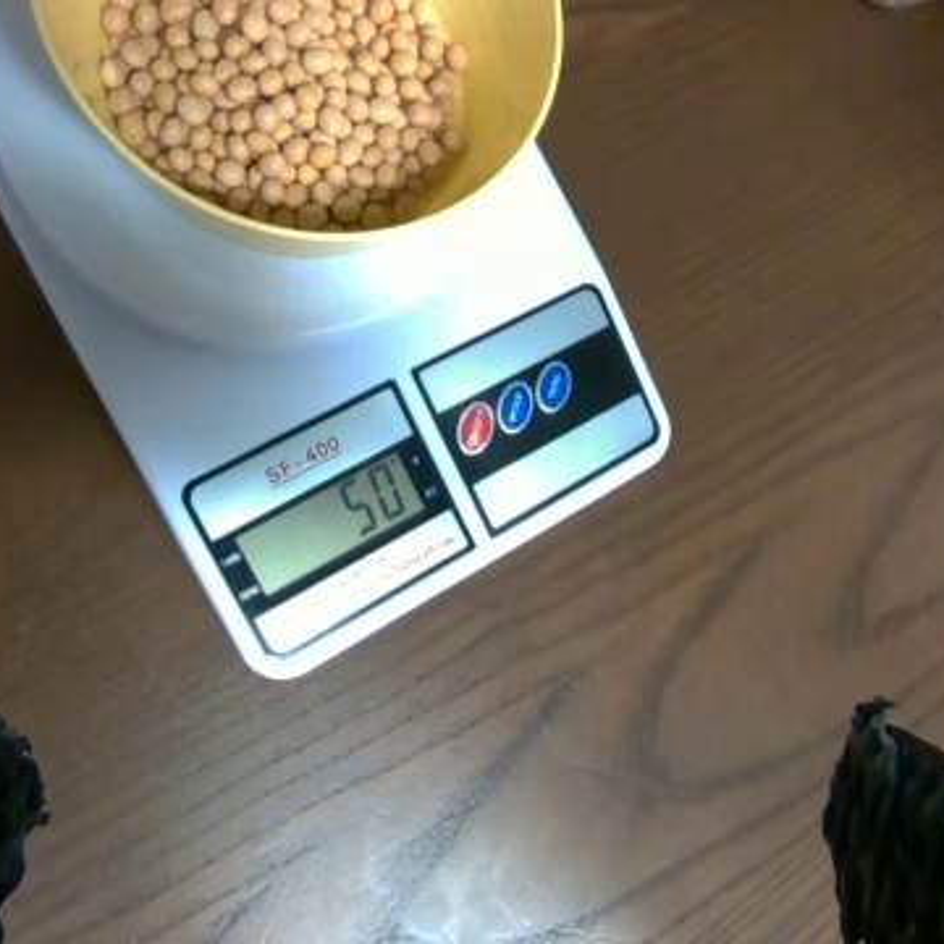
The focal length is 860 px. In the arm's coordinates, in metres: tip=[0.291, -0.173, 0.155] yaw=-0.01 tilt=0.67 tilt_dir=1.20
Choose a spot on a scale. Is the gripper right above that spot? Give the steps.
Scale: at (384, 405)
Where the gripper would land: (292, 678)
Error right in the picture ≈ 0.022 m
Error up in the picture ≈ 0.077 m
Picture right, in the arm's axes = (cos(yaw), sin(yaw)) = (cos(-0.01), sin(-0.01)) = (1.000, -0.010)
Picture up, in the arm's axes = (-sin(yaw), cos(yaw)) = (0.010, 1.000)
Move = error right · picture right + error up · picture up = 0.022 · (1.000, -0.010) + 0.077 · (0.010, 1.000) = (0.023, 0.077) m
Goal = tip + move = (0.291, -0.173) + (0.023, 0.077) = (0.314, -0.096) m
Length of the move = √(0.023² + 0.077²) = 0.080 m
Lined up (within 0.02 m)? 0.080 ≥ 0.02, so no
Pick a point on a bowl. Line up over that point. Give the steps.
Bowl: at (523, 74)
Where the gripper would land: (292, 678)
Error right in the picture ≈ 0.045 m
Error up in the picture ≈ 0.150 m
Picture right, in the arm's axes = (cos(yaw), sin(yaw)) = (cos(-0.01), sin(-0.01)) = (1.000, -0.010)
Picture up, in the arm's axes = (-sin(yaw), cos(yaw)) = (0.010, 1.000)
Move = error right · picture right + error up · picture up = 0.045 · (1.000, -0.010) + 0.150 · (0.010, 1.000) = (0.046, 0.150) m
Goal = tip + move = (0.291, -0.173) + (0.046, 0.150) = (0.337, -0.023) m
Length of the move = √(0.046² + 0.150²) = 0.157 m
Already lined up (within 0.02 m)? 0.157 ≥ 0.02, so no
